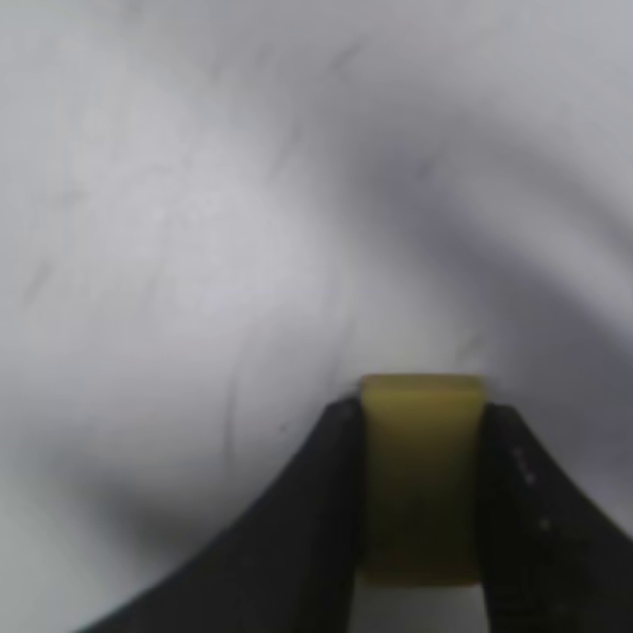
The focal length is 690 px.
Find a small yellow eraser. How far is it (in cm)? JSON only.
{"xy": [420, 488], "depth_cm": 11.4}
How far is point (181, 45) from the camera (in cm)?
11.4
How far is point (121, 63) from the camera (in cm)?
11.3
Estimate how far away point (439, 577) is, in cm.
11.5
